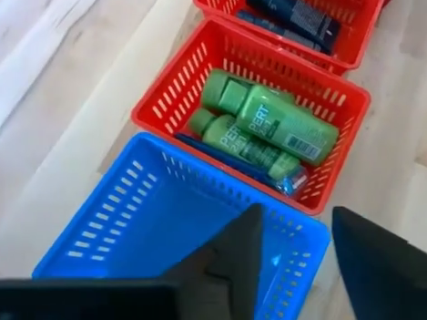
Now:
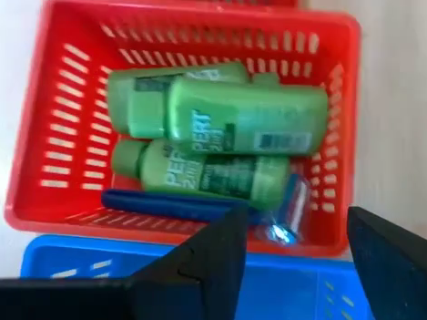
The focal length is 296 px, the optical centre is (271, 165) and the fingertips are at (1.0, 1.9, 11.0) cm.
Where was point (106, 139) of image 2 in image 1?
[189, 104]
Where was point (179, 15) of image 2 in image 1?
[273, 54]
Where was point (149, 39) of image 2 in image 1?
[246, 60]
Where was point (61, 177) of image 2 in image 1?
[161, 111]
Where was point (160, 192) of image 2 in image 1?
[214, 146]
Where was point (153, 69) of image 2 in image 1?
[236, 77]
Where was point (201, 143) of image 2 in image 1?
[255, 125]
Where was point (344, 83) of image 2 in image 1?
[350, 128]
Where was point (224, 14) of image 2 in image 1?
[298, 62]
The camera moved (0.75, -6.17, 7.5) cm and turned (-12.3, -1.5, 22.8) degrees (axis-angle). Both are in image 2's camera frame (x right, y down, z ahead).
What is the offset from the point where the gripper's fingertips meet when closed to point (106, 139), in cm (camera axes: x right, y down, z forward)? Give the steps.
Same point in image 1: (189, 104)
Lens distortion: small
Without the rotation = (189, 104) rotated by (12.3, 1.5, -22.8) degrees = (162, 74)
Shift in y = 74 - 139 = -65 px
Pixels from centre = 74 - 165 = -91 px
Depth = (focal length · move down - pixels from centre · move ahead) / shift = (296 · (-6.17) - (-91) · 7.5) / (-65) = (-1826.32 - (-682.5)) / (-65) = -1143.82 / (-65) = 17.6 cm
Right of the camera = (x - centre x) · depth / focal length = (106 - 271) · 17.6 / 296 = -9.8 cm
Down from the camera = (y - centre y) · depth / focal length = (139 - 165) · 17.6 / 296 = -1.5 cm
From the fingertips = (right, down, depth) - fingertips = (-9.8, -1.5, 17.6) - (1.0, 1.9, 11.0) = (-10.8, -3.4, 6.6) cm
Would closing now pinch that exact spot? no
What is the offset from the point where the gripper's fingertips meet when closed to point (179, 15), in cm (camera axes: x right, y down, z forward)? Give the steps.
Same point in image 1: (273, 54)
Lens distortion: small
Without the rotation = (273, 54) rotated by (12.3, 1.5, -22.8) degrees = (220, -17)
Shift in x = 220 - 179 = 41 px
Pixels from centre = 220 - 271 = -51 px
Depth = (focal length · move right - pixels from centre · move ahead) / shift = (296 · 0.75 - (-51) · 7.5) / 41 = (222 - (-382.5)) / 41 = 604.5 / 41 = 14.7 cm
Right of the camera ≈ -4.6 cm
Down from the camera ≈ -7.6 cm
From the fingertips = (right, down, depth) - fingertips = (-4.6, -7.6, 14.7) - (1.0, 1.9, 11.0) = (-5.6, -9.5, 3.7) cm
Would closing now pinch that exact spot? no
